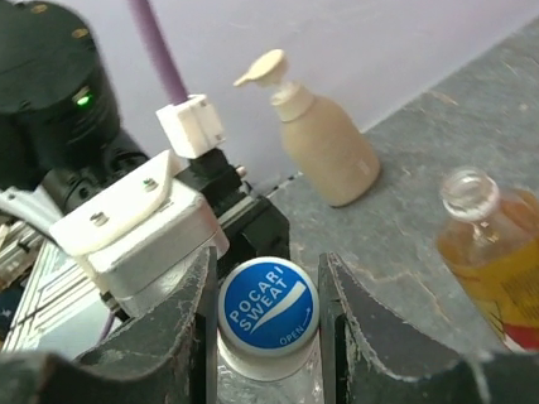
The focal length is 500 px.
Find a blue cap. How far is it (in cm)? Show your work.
Position in the image: (269, 296)
Opposite edges: (268, 258), (268, 356)
Apparent size = 356 - 258 = 98 px
Physical size ≈ 2.5 cm
Distance = focal length · physical size / apparent size = 500 · 2.5 / 98 = 12.8 cm
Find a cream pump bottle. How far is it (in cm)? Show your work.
Position in the image: (327, 147)
Opposite edges: (260, 58), (362, 193)
Apparent size = √((362 - 260)² + (193 - 58)²) = 169 px
Physical size ≈ 20.6 cm
Distance = focal length · physical size / apparent size = 500 · 20.6 / 169 = 60.9 cm
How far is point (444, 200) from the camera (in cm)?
29.4
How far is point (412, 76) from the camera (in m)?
0.761
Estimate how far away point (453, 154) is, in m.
0.578
